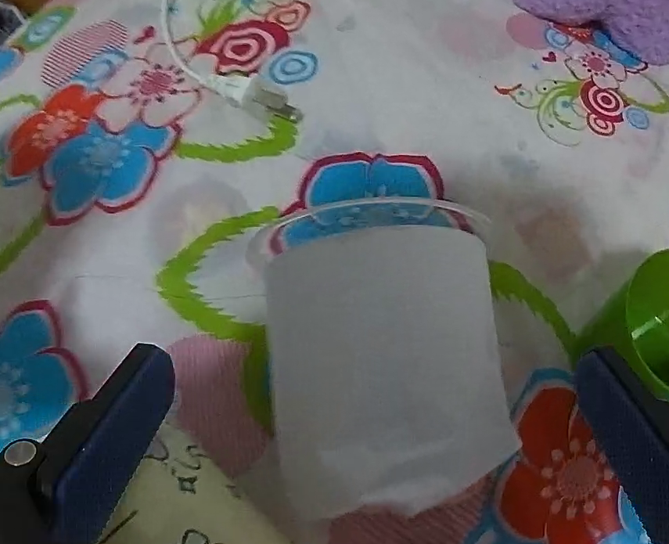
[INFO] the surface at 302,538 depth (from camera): 0.143 m.
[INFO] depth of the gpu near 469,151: No gpu in this image.
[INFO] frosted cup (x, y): 379,358
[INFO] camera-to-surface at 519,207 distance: 0.192 m.
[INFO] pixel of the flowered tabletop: 395,45
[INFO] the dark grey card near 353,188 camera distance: No dark grey card in view.
